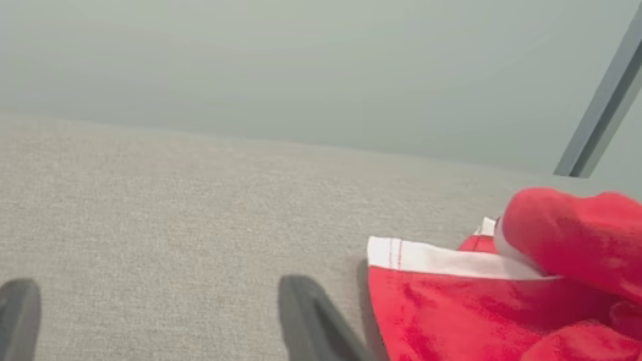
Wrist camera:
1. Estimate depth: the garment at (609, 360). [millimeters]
Estimated at 275 millimeters.
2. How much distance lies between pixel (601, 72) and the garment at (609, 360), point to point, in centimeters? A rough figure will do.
Around 75 centimeters, point to point.
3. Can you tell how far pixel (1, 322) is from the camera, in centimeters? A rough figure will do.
Around 8 centimeters.
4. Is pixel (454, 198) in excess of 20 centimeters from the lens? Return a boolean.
true
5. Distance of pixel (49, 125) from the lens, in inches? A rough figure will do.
18 inches or so.
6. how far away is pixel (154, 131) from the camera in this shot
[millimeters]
496 millimeters.
